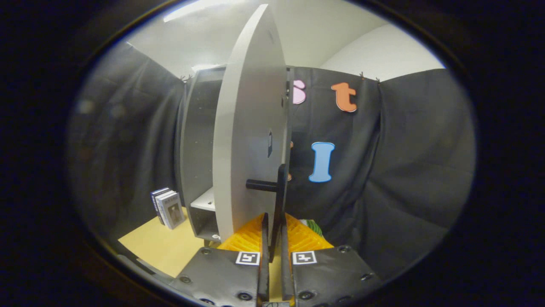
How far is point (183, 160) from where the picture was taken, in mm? approximately 407 mm
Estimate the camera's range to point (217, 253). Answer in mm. approximately 61 mm
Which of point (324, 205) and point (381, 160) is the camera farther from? point (324, 205)
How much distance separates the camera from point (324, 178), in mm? approximately 895 mm
